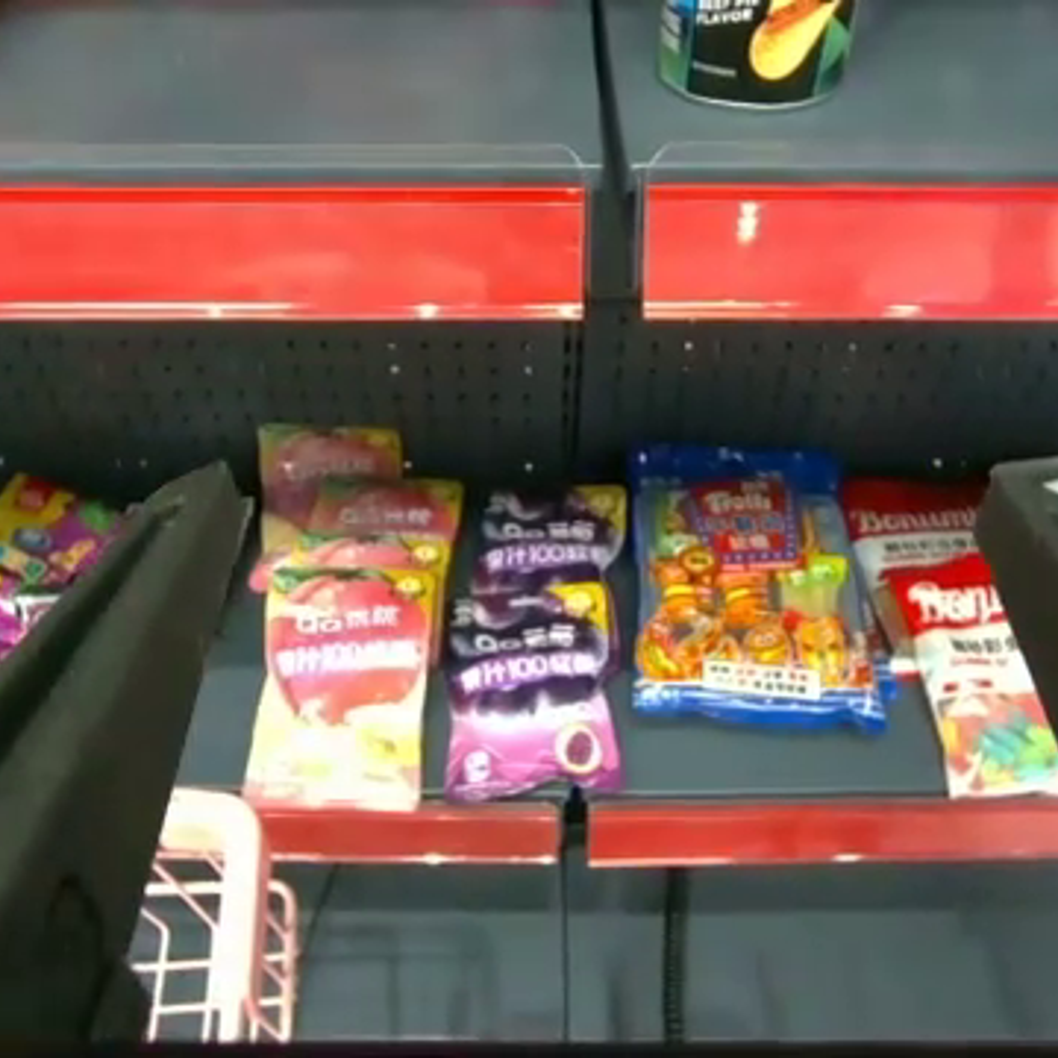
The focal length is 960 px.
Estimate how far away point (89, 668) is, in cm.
9.1
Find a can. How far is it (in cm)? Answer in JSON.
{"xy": [756, 54], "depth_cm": 30.9}
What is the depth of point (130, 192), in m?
0.284
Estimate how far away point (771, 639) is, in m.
0.637
